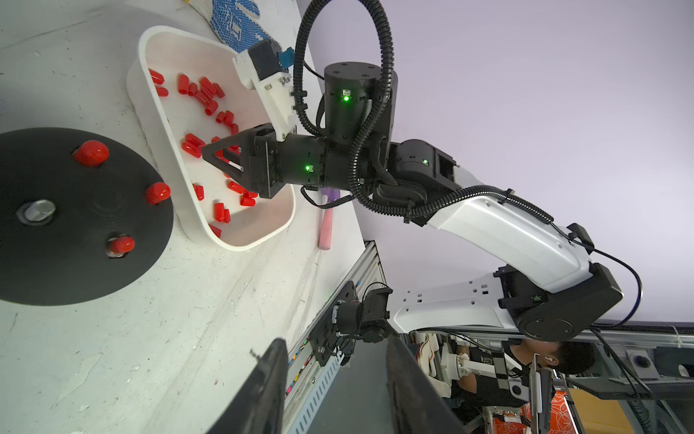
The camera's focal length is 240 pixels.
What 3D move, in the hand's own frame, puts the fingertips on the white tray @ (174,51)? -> Left: 20.3 centimetres, up: 11.9 centimetres and forward: 28.6 centimetres
